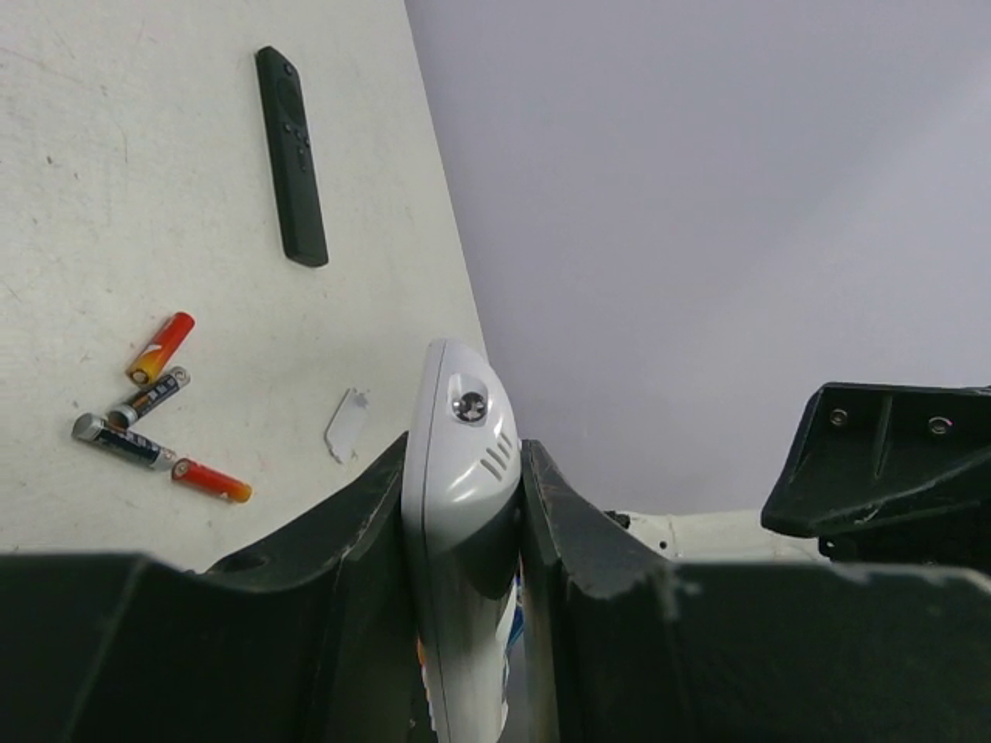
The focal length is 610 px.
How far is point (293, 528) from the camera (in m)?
0.089
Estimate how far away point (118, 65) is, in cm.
28.8
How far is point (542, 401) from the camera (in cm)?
85.5
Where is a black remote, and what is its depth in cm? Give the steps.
Location: (304, 243)
Endpoints: (275, 50), (307, 264)
Span in pixels = √((307 - 275)² + (264 - 50)²) = 216 px
Actual span ≈ 15.2 cm
Distance = focal length · actual span / span in pixels = 610 · 15.2 / 216 = 42.9 cm
